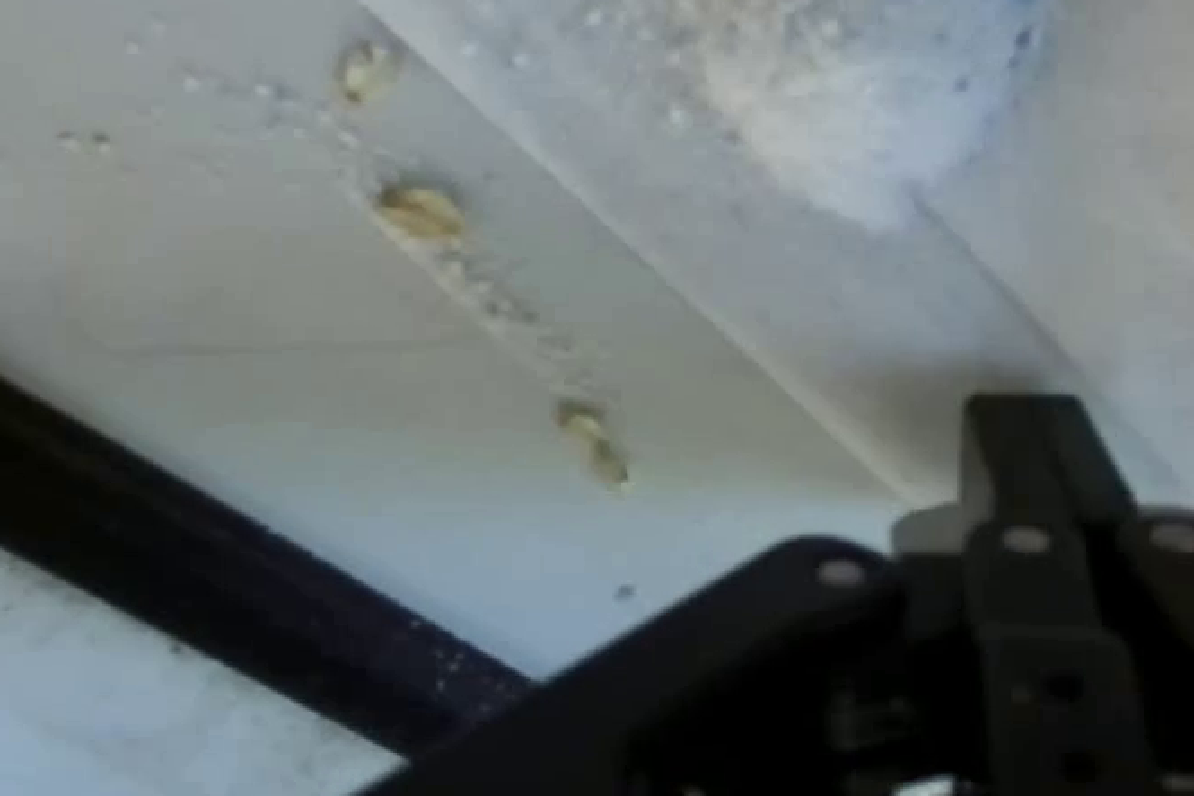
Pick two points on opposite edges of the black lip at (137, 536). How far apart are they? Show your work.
True size ≈ 1.9 cm
Endpoints: (105, 602), (169, 473)
Size in the image = √((169 - 105)² + (602 - 473)²) = 144 px
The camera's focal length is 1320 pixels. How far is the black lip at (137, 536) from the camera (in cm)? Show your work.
Depth = focal length · true size / size in the image = 1320 · 1.9 / 144 = 17.4 cm
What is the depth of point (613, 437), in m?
0.175
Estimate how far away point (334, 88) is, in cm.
15.2
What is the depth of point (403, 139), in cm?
15.5
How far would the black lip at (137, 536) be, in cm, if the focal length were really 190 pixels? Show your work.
Depth = focal length · true size / size in the image = 190 · 1.9 / 144 = 2.5 cm
